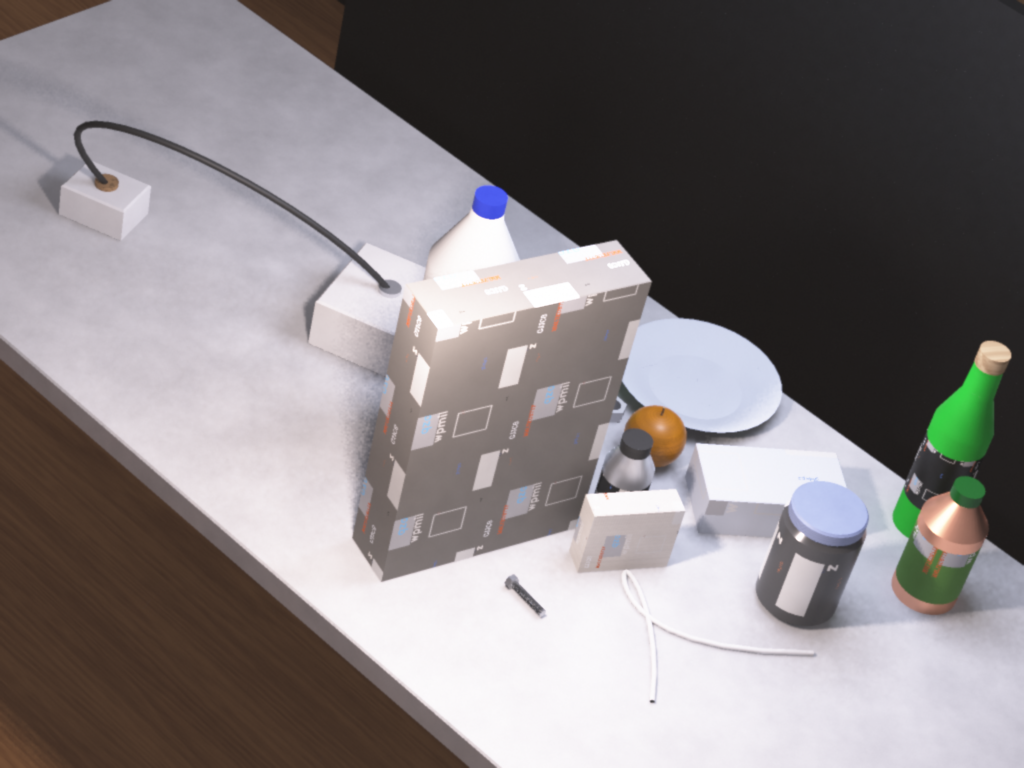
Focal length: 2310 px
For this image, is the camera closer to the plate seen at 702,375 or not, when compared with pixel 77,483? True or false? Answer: True
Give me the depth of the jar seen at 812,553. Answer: 212 cm
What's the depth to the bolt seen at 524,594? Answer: 213 cm
